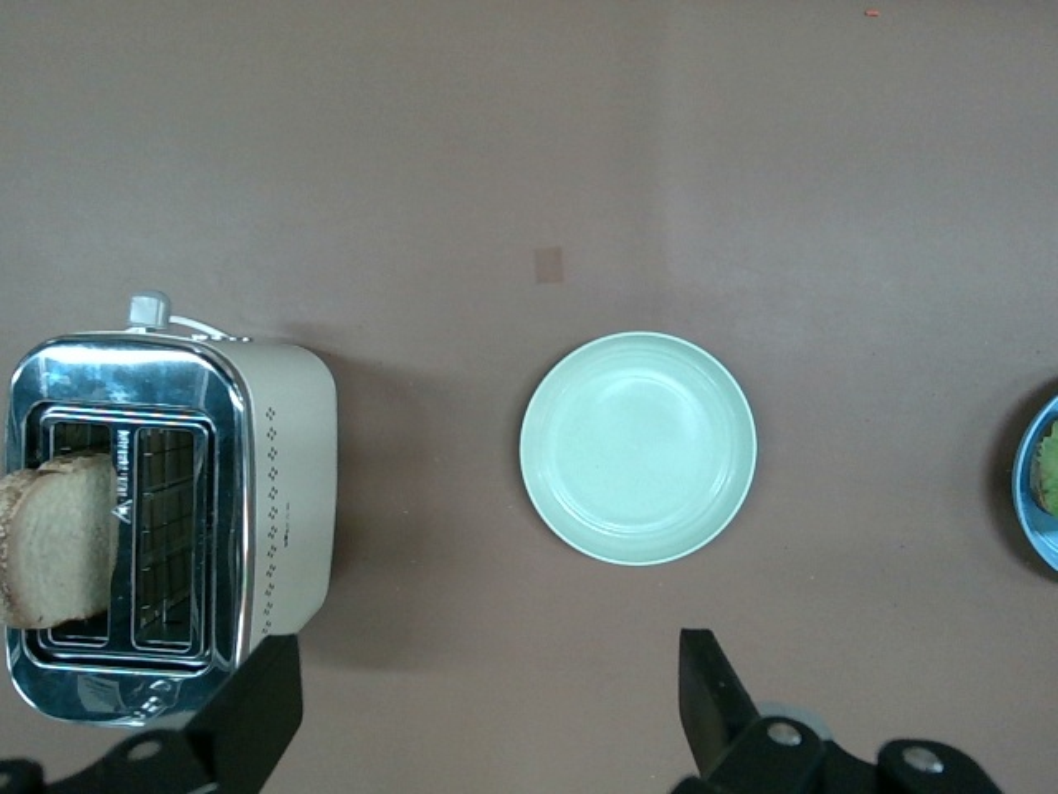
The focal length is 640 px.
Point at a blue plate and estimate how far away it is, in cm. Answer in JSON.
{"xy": [637, 429], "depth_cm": 55.4}
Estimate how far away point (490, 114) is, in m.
0.55
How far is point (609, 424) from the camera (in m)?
0.55
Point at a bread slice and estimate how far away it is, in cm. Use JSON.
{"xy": [57, 520], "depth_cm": 37.0}
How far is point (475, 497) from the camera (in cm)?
56.8
